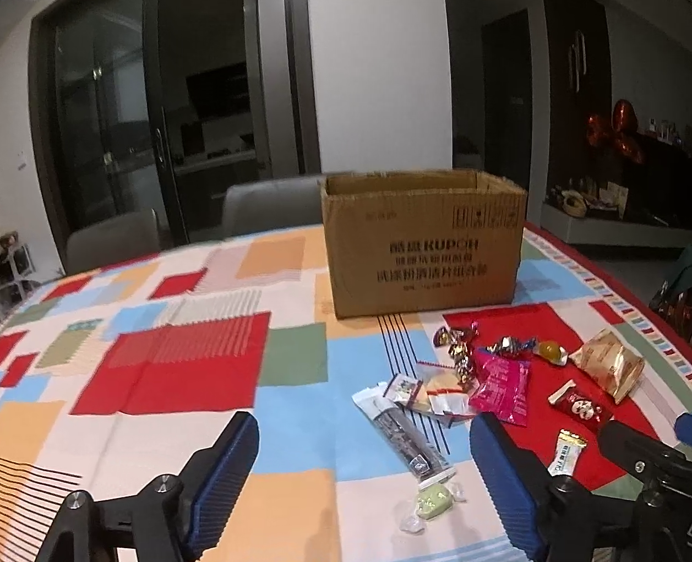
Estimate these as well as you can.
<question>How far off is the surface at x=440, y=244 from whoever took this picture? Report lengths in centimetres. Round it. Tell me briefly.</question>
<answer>The depth is 36 centimetres.</answer>
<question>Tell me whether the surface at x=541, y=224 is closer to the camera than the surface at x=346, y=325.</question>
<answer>No.</answer>
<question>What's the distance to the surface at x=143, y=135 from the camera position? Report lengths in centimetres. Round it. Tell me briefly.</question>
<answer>136 centimetres from the camera.</answer>
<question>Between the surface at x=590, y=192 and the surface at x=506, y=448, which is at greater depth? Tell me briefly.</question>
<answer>That would be the surface at x=590, y=192.</answer>
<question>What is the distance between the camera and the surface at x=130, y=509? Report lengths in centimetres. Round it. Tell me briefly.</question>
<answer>It's roughly 6 centimetres from the lens.</answer>
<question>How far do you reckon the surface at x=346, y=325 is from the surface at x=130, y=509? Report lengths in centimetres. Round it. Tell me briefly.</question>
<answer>It comes to 35 centimetres.</answer>
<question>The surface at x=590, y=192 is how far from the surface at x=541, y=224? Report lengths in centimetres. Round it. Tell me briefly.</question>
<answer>I get 53 centimetres.</answer>
